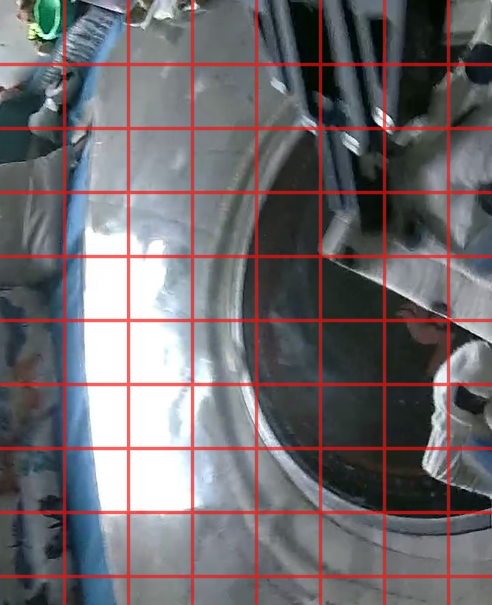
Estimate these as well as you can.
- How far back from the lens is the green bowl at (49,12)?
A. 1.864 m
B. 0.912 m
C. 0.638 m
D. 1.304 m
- A.
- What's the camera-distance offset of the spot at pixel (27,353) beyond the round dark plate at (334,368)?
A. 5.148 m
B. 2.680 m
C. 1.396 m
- C.
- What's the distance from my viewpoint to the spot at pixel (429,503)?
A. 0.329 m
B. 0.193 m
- B.
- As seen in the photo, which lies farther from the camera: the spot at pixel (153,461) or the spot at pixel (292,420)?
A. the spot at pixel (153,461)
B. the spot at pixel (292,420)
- A.
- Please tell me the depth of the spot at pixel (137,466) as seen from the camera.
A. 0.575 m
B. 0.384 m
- B.
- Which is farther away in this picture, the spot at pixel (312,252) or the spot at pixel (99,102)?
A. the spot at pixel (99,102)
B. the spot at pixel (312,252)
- A.
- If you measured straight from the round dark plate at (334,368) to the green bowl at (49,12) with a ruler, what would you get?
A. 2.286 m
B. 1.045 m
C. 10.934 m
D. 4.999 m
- A.
